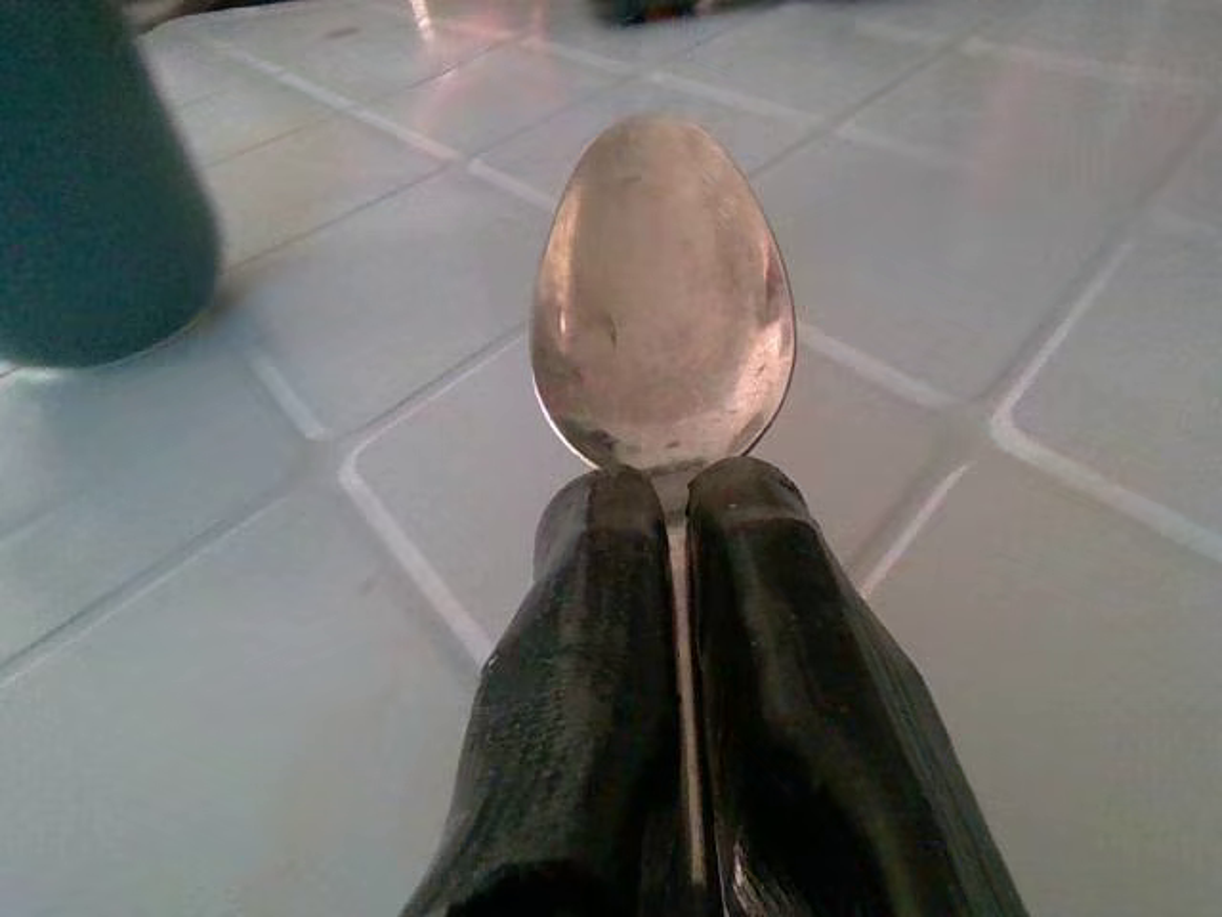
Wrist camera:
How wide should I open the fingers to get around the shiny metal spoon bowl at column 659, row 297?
I'd estimate 4.1 cm.
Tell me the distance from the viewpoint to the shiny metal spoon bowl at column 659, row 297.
The shiny metal spoon bowl at column 659, row 297 sits about 12.1 cm away.
